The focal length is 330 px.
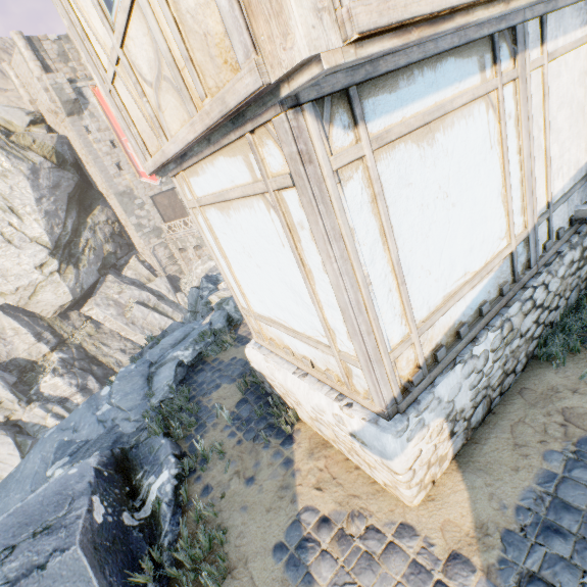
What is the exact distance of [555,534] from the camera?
2.77 m

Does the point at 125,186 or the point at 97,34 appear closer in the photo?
the point at 97,34

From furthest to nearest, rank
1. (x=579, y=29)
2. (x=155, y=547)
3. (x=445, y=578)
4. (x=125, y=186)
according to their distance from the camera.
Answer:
(x=125, y=186) → (x=579, y=29) → (x=155, y=547) → (x=445, y=578)

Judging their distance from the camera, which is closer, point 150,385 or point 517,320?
point 517,320

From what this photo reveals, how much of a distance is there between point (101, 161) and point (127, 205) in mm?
4006

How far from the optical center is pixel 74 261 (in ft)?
91.4

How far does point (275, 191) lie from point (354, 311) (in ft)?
3.92

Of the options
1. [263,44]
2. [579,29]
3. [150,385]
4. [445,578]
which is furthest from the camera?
[150,385]

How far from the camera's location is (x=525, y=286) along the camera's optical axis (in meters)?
4.29

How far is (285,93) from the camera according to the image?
1.92 m

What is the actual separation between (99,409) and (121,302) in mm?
24953

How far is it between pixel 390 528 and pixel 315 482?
105 centimetres

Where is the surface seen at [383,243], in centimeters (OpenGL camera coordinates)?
(77, 42, -280)

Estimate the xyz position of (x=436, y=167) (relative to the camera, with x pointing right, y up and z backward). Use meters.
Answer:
(1.32, 1.15, -3.03)

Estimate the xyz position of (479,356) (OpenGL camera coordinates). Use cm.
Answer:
(211, -72, -365)

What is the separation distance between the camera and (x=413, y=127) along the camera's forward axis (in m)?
2.74

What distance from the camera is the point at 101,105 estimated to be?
29.3 m

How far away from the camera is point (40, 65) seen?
30.2m

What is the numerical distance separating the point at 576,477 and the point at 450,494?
3.84 ft

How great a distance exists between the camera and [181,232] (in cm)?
3169

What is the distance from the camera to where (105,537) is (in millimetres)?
3629

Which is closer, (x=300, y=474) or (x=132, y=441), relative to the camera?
(x=300, y=474)

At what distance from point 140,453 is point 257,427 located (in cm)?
205
